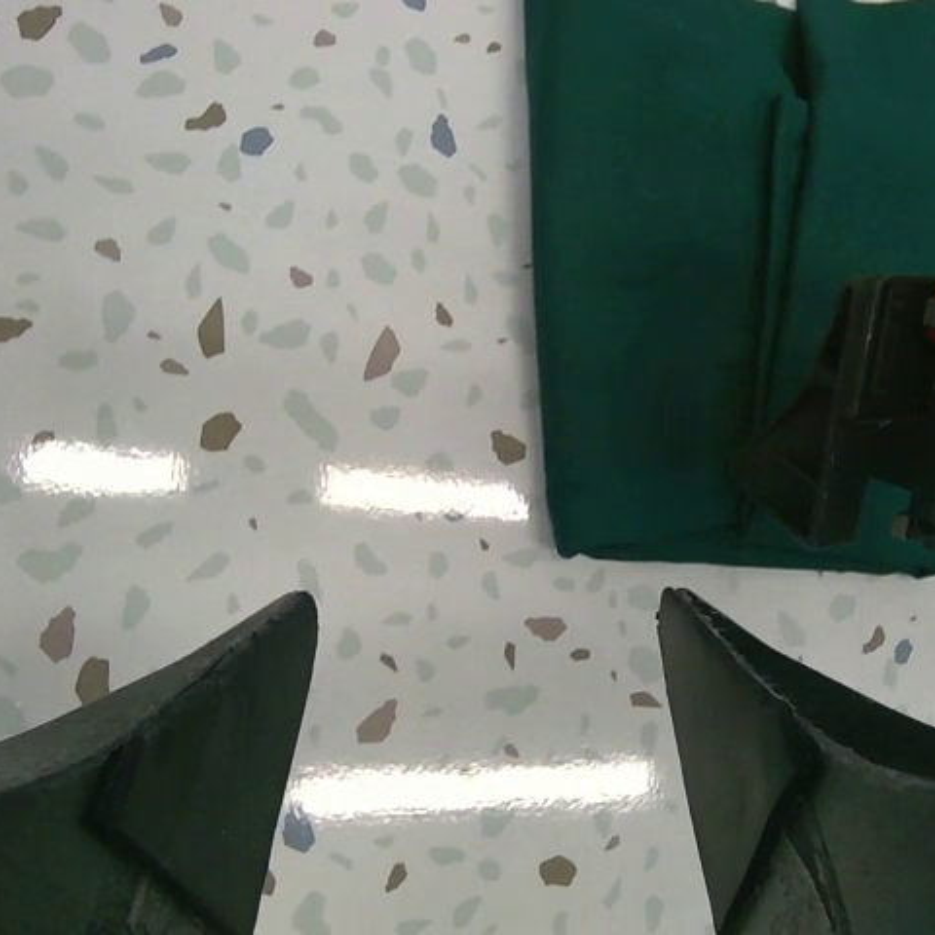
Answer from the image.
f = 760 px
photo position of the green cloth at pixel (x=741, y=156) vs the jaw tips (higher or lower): higher
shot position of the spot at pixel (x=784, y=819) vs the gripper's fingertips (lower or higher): lower
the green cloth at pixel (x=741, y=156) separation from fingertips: 34 centimeters
